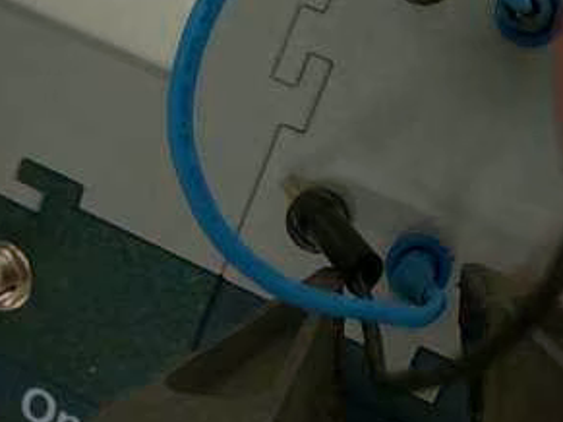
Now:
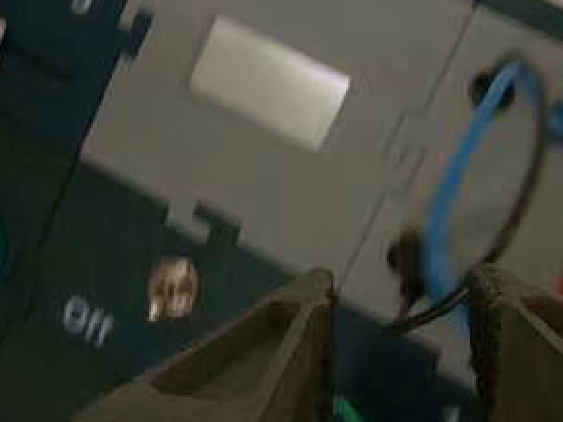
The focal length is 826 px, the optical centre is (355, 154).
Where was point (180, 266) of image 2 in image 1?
[2, 250]
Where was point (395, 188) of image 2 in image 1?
[293, 122]
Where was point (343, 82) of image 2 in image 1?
out of view
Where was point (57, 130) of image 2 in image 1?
out of view
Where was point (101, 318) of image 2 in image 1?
out of view
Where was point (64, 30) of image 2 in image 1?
out of view
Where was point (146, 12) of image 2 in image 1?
out of view
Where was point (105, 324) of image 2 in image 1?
out of view
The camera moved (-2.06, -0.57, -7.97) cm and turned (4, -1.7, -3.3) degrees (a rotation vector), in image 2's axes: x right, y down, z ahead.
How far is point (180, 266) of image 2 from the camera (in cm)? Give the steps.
In image 1: (2, 250)
Lens distortion: small
With the camera's turn undone = (2, 250) rotated by (-4, 1.7, 3.3) degrees = (21, 288)
Shift in x = 21 - 180 = -159 px
Pixels from centre = 21 - 355 = -334 px
Depth = (focal length × move right - pixels from centre × move ahead) / shift = (826 × (-2.06) - (-334) × (-7.97)) / (-159) = (-1701.56 - 2661.98) / (-159) = -4363.54 / (-159) = 27.4 cm
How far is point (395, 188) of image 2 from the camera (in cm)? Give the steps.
In image 1: (293, 122)
Lens distortion: small
With the camera's turn undone = (293, 122) rotated by (-4, 1.7, 3.3) degrees = (318, 177)
Shift in x = 318 - 395 = -77 px
Pixels from centre = 318 - 355 = -37 px
Depth = (focal length × move right - pixels from centre × move ahead) / shift = (826 × (-2.06) - (-37) × (-7.97)) / (-77) = (-1701.56 - 294.89) / (-77) = -1996.45 / (-77) = 25.9 cm
